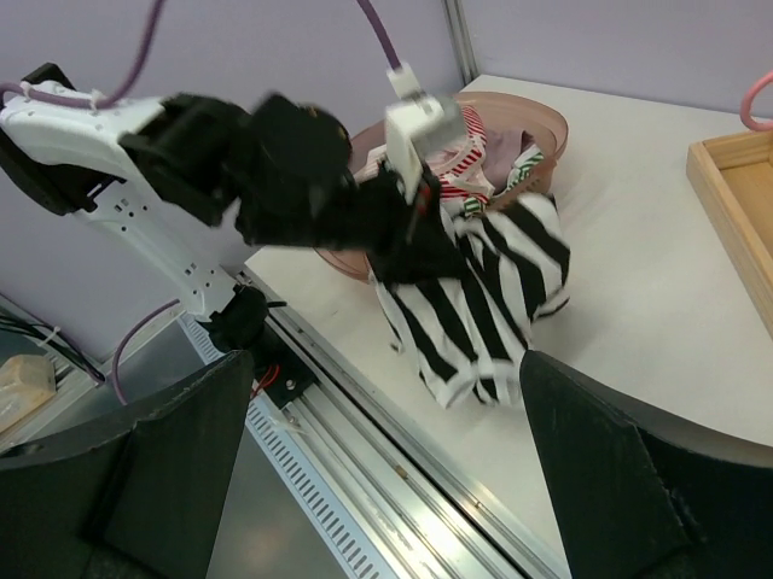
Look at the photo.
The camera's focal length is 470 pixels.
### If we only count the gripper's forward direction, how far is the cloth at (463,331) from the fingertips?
0.178 meters

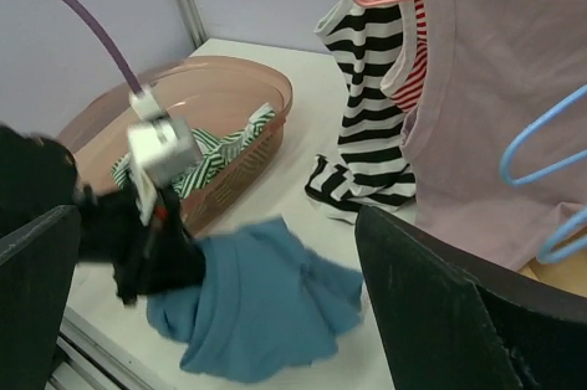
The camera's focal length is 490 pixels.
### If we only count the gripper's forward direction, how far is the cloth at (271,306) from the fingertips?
0.086 meters

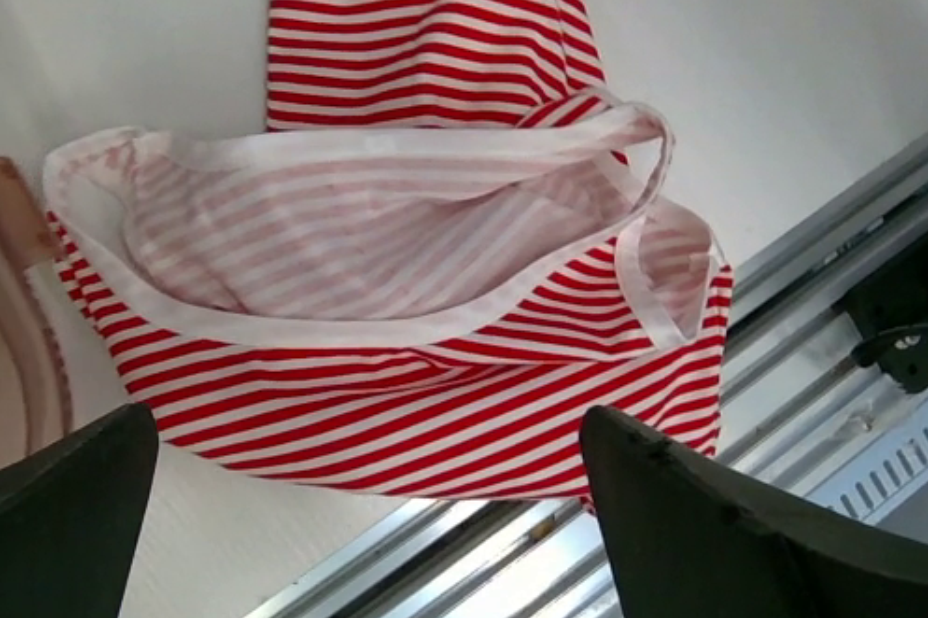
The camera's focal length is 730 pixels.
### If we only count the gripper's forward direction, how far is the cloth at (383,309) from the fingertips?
0.120 meters

